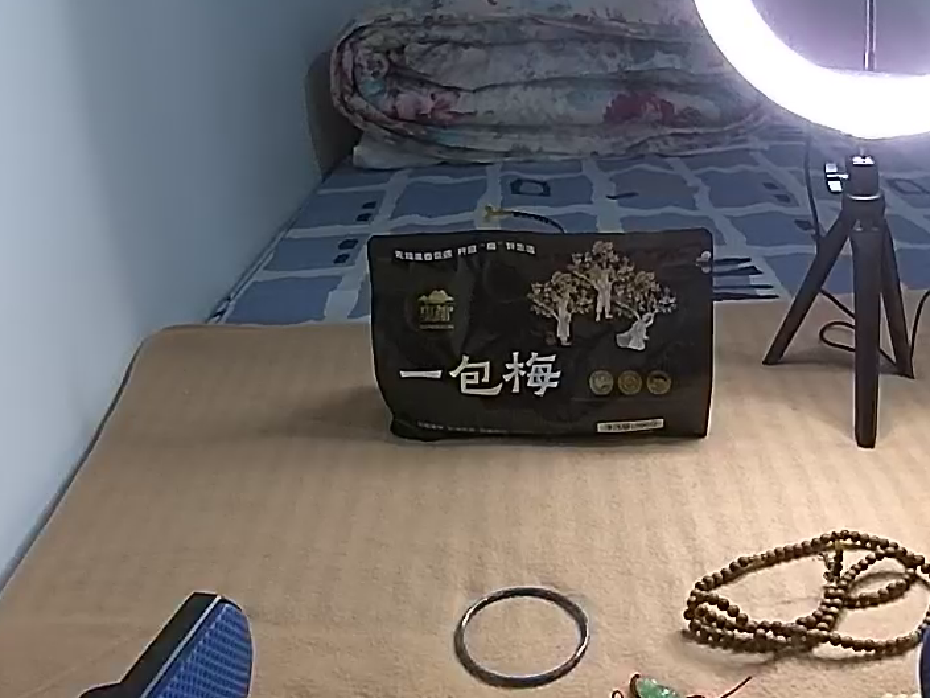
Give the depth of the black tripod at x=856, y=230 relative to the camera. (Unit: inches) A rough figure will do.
22
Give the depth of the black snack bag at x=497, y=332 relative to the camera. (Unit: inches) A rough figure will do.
22
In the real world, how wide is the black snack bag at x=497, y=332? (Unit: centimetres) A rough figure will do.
14
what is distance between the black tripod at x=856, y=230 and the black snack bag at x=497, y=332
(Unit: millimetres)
265
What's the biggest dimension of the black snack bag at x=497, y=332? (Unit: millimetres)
233
